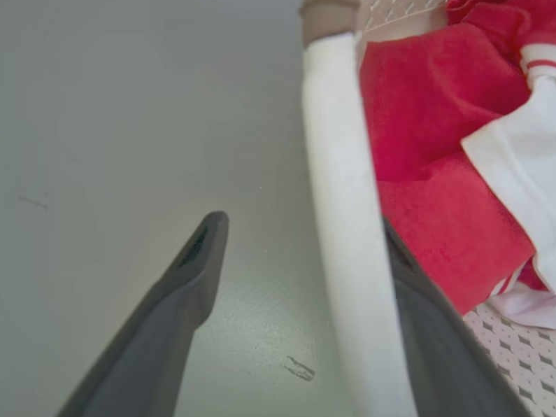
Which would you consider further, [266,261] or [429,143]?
[266,261]

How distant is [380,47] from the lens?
157 mm

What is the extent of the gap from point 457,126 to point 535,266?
82 millimetres

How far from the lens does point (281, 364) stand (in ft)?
0.747

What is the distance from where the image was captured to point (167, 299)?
73 millimetres

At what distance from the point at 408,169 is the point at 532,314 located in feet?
0.348

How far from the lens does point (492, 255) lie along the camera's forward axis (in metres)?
0.156

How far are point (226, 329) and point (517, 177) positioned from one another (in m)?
0.185

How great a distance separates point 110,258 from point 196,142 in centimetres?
9.4

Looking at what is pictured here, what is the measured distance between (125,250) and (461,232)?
0.197 m

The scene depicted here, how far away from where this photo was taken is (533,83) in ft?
0.429

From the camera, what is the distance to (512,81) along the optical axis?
0.136 meters

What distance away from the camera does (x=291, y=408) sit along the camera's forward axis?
230 mm

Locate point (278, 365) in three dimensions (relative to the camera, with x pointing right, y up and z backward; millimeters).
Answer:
(0, -104, -228)

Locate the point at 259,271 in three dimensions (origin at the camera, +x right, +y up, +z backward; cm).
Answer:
(-1.3, -4.1, -22.5)

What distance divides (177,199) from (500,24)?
0.197 m

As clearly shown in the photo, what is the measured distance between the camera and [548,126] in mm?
136

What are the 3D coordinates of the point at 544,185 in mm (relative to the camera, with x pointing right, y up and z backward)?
(118, 10, -147)

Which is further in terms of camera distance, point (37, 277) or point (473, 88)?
point (37, 277)

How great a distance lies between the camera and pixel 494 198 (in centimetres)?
15.4

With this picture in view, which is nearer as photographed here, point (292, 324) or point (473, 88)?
point (473, 88)
